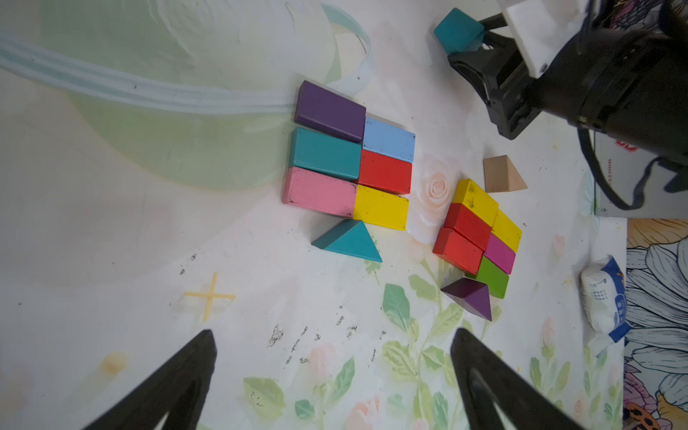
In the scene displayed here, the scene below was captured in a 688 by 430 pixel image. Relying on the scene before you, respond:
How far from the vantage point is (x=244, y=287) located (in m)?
0.18

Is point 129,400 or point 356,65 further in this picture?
point 356,65

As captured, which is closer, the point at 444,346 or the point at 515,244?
the point at 444,346

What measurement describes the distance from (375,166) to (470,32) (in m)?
0.18

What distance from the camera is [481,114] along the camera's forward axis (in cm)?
31.4

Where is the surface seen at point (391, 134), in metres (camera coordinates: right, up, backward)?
(0.052, 0.066, -0.230)

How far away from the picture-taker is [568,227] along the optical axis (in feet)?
1.34

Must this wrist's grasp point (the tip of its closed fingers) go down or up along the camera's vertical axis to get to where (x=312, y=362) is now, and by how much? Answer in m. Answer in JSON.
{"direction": "down", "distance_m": 0.074}

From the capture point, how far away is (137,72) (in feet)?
0.52

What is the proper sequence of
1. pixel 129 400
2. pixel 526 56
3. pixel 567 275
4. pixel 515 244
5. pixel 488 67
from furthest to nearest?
1. pixel 567 275
2. pixel 515 244
3. pixel 488 67
4. pixel 526 56
5. pixel 129 400

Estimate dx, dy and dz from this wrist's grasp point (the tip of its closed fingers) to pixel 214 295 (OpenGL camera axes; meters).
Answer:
(-0.089, -0.009, -0.081)

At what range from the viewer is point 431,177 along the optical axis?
0.27 meters

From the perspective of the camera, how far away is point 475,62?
0.24 meters

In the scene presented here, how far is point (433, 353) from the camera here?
268 millimetres

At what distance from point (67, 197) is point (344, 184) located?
179 millimetres

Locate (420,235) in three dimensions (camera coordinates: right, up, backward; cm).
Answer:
(9.1, -2.8, -26.3)

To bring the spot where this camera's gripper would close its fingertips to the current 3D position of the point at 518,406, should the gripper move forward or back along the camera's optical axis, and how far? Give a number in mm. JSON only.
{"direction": "back", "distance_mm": 32}

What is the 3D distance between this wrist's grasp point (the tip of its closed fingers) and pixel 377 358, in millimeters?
170

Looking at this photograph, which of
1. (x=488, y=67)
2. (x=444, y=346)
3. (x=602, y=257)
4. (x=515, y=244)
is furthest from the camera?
(x=602, y=257)

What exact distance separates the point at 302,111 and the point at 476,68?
0.598 feet

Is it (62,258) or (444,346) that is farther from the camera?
(444,346)

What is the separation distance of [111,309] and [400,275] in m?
0.23

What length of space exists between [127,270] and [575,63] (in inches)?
13.74

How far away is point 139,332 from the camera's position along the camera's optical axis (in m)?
0.16

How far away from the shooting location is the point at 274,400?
0.19 m

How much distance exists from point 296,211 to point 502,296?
0.28 meters

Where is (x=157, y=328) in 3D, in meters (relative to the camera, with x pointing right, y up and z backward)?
(-0.120, -0.076, -0.161)
